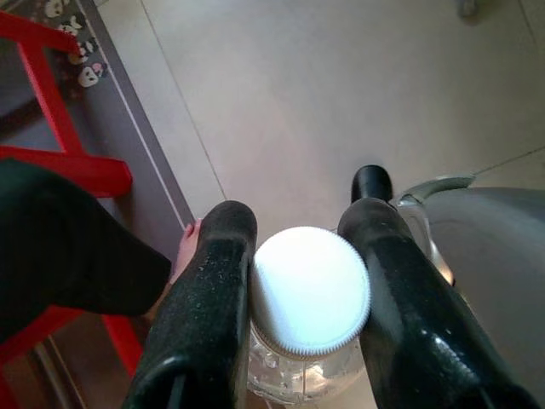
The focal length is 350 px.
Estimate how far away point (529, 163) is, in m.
0.58
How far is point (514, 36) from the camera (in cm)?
55.8
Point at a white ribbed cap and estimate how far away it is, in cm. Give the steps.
Position in the image: (309, 280)
Endpoints: (310, 227), (310, 356)
Size in pixels = 356 - 227 = 129 px
Real size ≈ 2.8 cm
Depth = focal length * real size / size in pixels = 350 * 2.8 / 129 = 7.6 cm
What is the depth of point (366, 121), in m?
0.61
